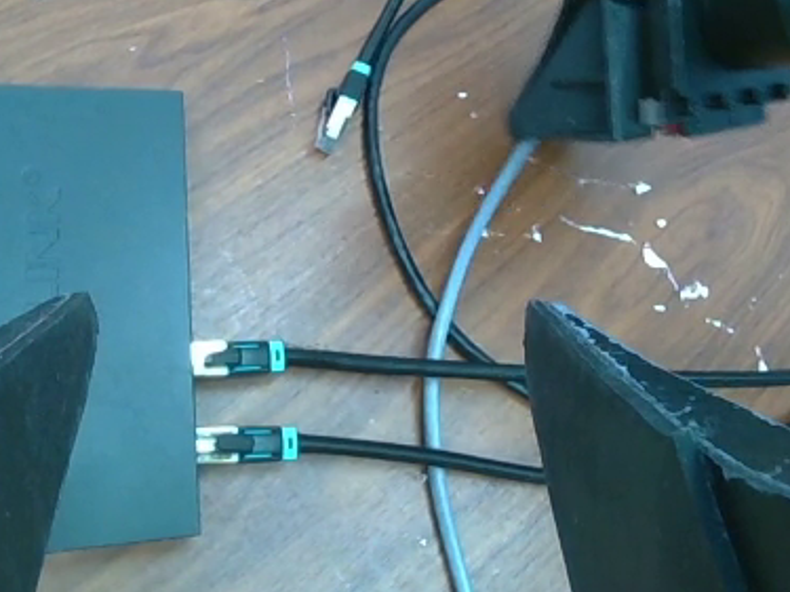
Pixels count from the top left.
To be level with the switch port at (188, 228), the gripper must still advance 10.3 centimetres.
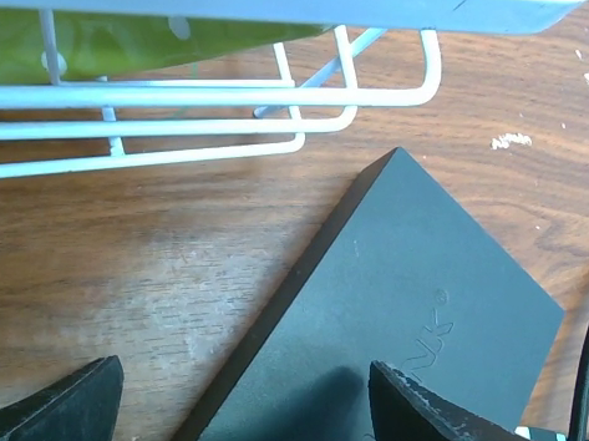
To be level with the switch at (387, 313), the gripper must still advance 2.3 centimetres.
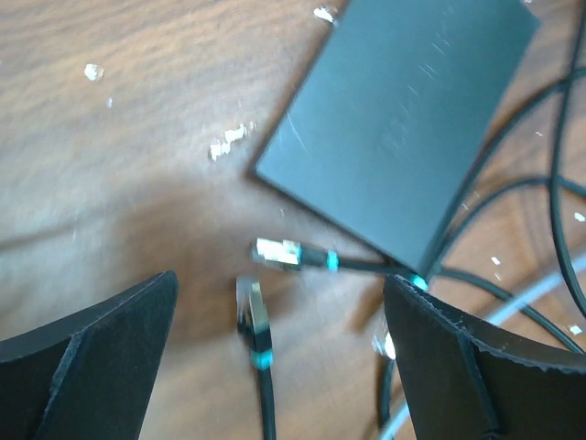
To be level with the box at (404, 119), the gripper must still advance 7.7 centimetres.
